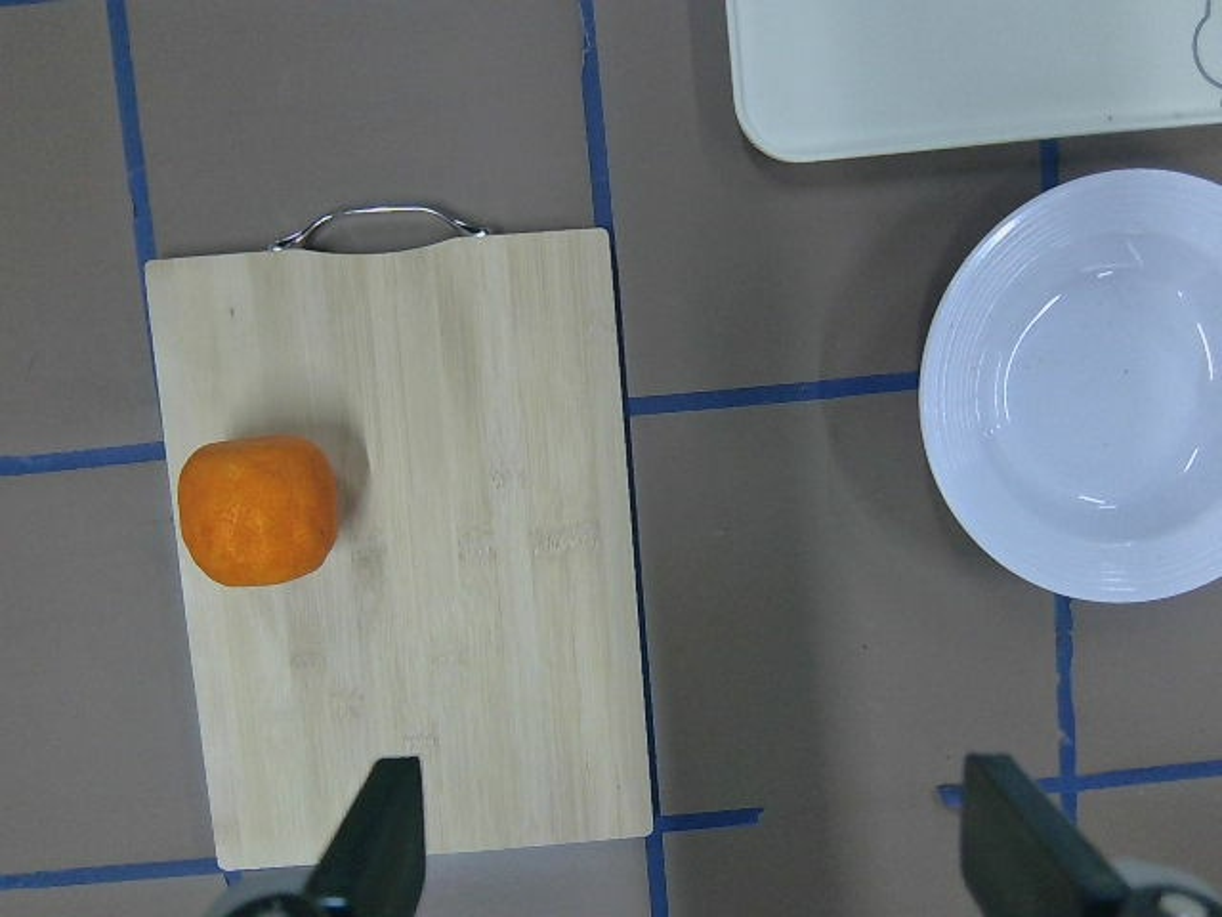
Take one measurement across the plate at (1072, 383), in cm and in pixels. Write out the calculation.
Actual span ≈ 21.3 cm
Edges: (1071, 182), (1071, 595)
Span in pixels = 595 − 182 = 413 px
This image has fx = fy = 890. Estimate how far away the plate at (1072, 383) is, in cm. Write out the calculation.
Distance from the camera = focal length × actual span / span in pixels = 890 × 21.3 / 413 = 45.9 cm
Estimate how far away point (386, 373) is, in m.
0.465
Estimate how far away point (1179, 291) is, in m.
0.471
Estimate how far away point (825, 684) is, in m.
0.504
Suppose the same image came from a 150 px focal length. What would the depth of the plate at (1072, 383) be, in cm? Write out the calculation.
Distance from the camera = focal length × actual span / span in pixels = 150 × 21.3 / 413 = 7.7 cm
